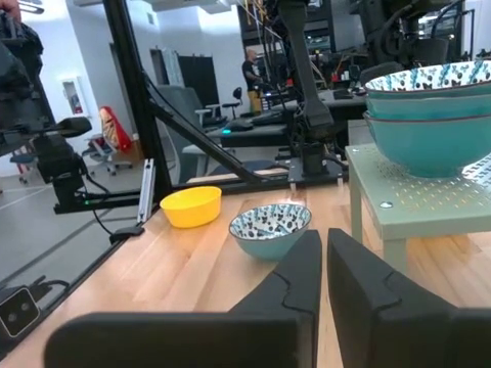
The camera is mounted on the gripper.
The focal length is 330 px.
(1) Moving forward 20 cm along where it's aimed, does the hand stay short of the patterned bowl @ [267, 229]?
Solution: yes
(2) What 3D move, in the hand's own frame, puts the fingertips on the blue-patterned mini bowl @ [442, 107]? Roughly is fine.
Solution: 9 cm to the right, then 3 cm up, then 14 cm forward
(3) With respect to the gripper, is the patterned bowl @ [267, 229] located on the left or on the right?
Solution: left
